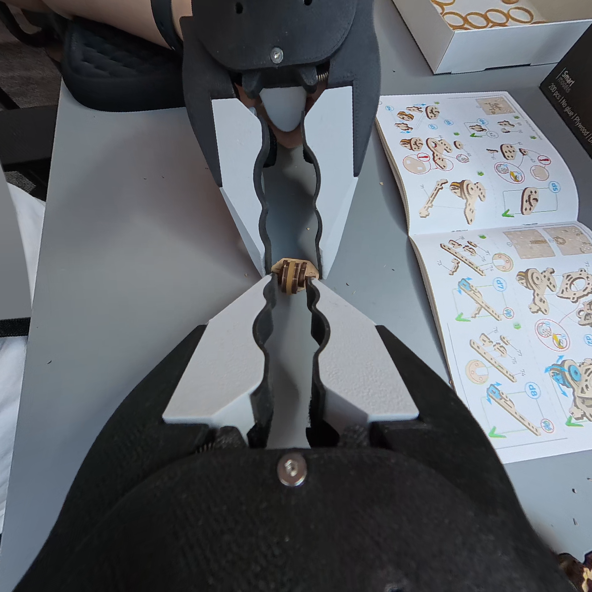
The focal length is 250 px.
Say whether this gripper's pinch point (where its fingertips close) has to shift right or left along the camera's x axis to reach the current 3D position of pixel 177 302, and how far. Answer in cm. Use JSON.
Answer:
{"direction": "left", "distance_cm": 7.8}

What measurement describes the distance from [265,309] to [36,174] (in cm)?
49.4

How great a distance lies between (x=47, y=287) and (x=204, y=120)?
0.498ft

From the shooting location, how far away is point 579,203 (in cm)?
20.6

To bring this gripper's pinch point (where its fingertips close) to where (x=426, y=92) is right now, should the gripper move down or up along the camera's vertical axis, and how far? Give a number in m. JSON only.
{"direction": "up", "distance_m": 0.186}

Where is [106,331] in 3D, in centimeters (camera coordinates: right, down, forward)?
(-12.2, 2.3, 16.0)

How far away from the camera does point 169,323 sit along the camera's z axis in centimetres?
16.3

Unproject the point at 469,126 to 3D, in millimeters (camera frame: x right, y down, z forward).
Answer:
(155, -151, 222)

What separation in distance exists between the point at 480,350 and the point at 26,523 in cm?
27.4

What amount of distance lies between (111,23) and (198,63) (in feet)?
0.639

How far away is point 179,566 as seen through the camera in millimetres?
39

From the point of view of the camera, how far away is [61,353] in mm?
154

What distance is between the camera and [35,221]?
0.754ft

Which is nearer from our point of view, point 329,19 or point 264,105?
point 329,19

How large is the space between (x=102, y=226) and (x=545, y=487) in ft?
1.082

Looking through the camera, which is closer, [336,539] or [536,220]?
[336,539]

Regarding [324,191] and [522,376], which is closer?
[324,191]

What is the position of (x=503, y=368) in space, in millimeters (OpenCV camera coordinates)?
(134, 47, 161)

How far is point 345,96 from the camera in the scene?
0.401ft

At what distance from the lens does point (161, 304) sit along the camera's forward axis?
16.7 centimetres

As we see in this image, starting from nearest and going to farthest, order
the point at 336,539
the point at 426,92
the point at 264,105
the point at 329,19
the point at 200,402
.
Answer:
the point at 336,539 < the point at 200,402 < the point at 329,19 < the point at 264,105 < the point at 426,92

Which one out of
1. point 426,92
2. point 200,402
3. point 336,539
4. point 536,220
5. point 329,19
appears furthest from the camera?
point 426,92

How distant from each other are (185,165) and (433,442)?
0.237 meters

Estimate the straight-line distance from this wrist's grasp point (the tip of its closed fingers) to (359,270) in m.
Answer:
0.056

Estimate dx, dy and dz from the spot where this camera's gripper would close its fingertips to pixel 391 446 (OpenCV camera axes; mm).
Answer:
(24, 48, -96)

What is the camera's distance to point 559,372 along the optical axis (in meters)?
0.161

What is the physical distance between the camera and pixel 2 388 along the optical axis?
0.586 ft
